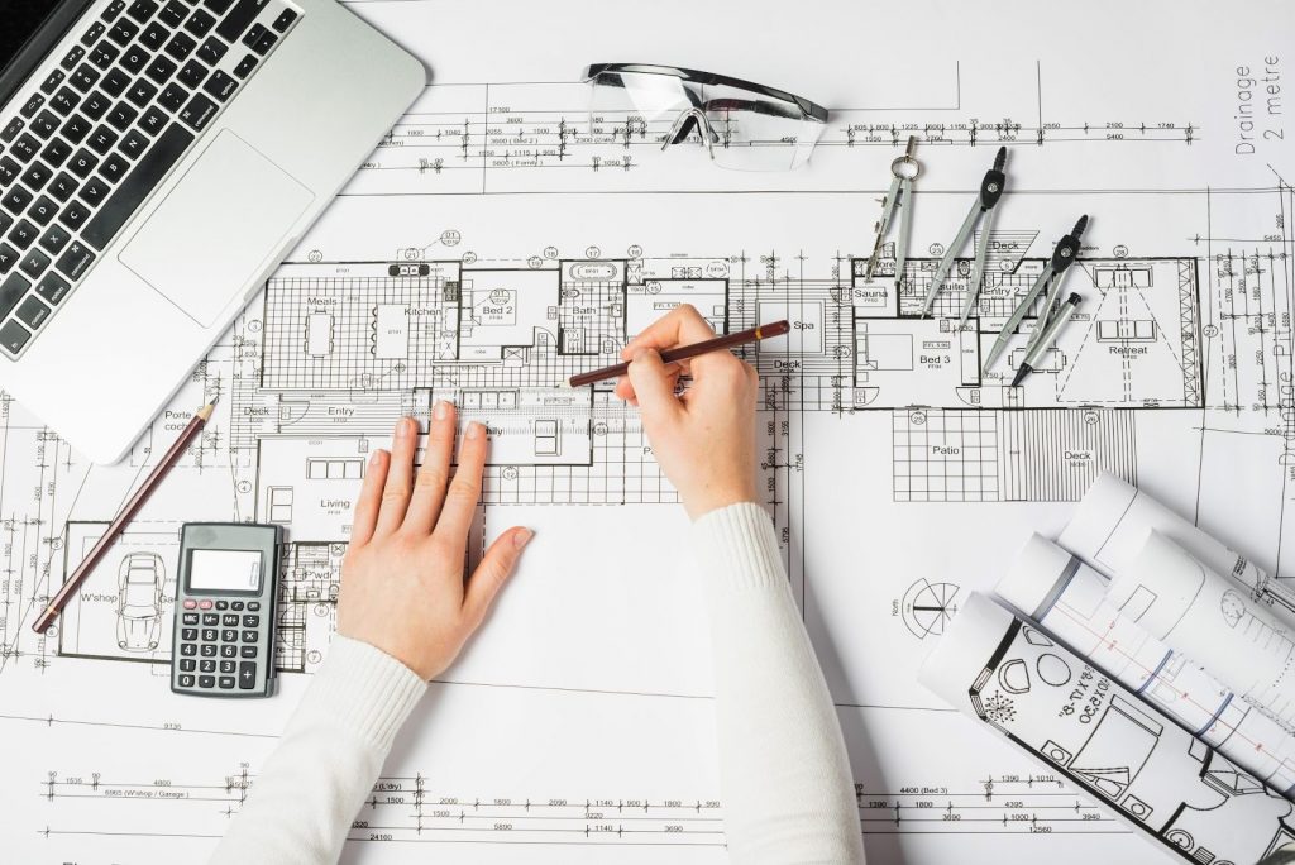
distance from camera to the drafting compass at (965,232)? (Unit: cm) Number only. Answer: 63.1
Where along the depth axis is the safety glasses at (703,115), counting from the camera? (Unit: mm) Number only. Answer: 624
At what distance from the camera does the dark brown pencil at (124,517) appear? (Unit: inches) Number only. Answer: 24.9
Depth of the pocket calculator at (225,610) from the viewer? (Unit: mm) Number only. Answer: 616
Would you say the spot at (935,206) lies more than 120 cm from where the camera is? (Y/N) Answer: N
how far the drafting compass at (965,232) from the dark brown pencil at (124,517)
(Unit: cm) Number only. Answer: 53.7
